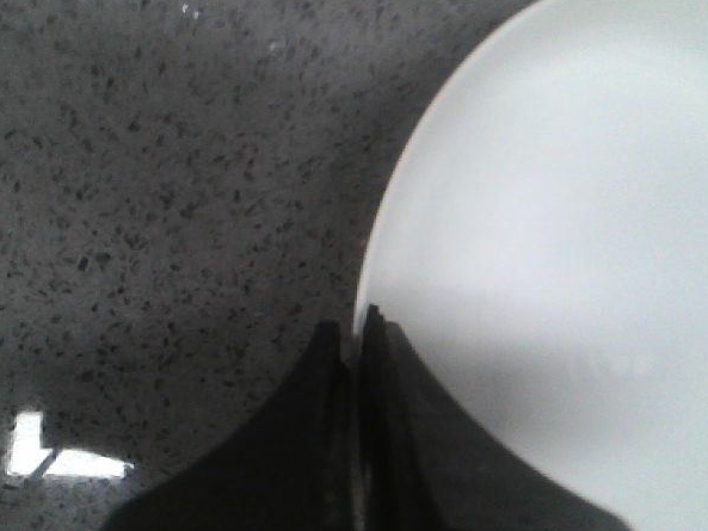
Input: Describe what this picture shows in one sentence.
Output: A dark gripper is at the edge of a round white plate on a dark, speckled, shiny surface.
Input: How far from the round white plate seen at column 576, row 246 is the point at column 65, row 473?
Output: 152 millimeters
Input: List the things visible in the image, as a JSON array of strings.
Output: ["round white plate", "dark speckled surface", "dark gripper"]
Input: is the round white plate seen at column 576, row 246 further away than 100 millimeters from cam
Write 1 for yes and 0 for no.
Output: 1
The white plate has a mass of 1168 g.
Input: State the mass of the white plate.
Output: The white plate has a mass of 1168 g.
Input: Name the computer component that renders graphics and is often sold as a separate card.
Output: The GPU (graphics processing unit)
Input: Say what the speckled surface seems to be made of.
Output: Polished stone, possibly granite
